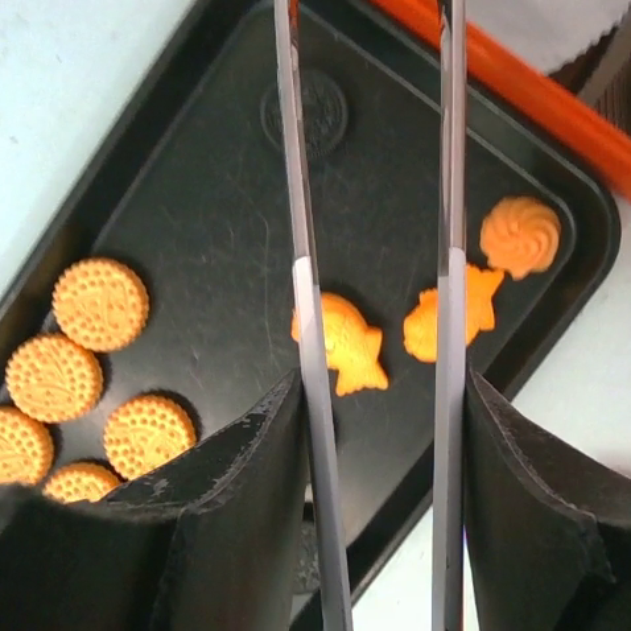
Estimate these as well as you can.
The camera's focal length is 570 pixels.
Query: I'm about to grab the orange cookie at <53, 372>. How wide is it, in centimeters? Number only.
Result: 4.9
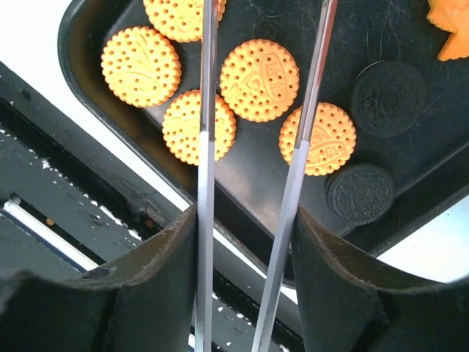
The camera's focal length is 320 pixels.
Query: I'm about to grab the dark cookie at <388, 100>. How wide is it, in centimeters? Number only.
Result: 4.3
